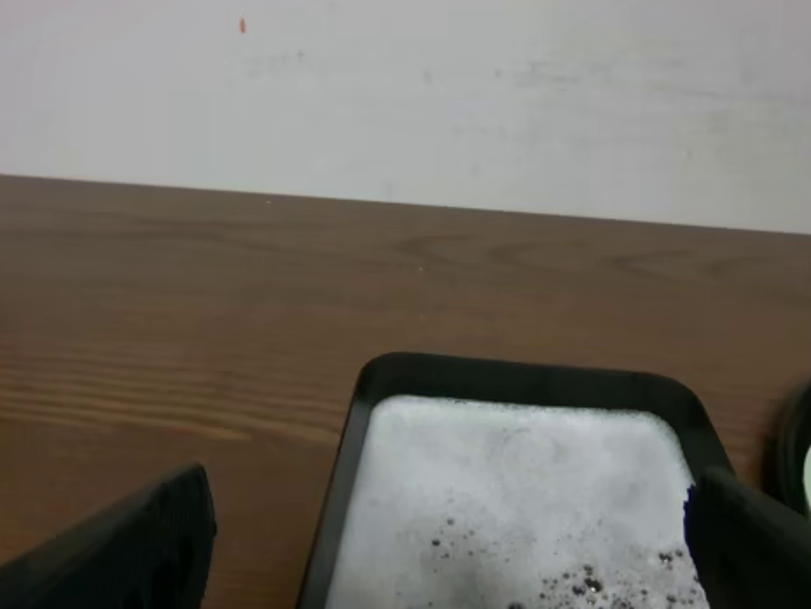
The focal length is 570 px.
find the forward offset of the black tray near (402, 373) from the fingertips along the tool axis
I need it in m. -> Approximately 0.200 metres.
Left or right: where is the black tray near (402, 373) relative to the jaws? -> My answer: left.
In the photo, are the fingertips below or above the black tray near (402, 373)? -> The fingertips appear below the black tray near (402, 373) in the photo.
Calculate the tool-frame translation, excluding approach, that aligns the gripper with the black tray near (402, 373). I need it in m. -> It's 0.027 metres left and 0.110 metres down.
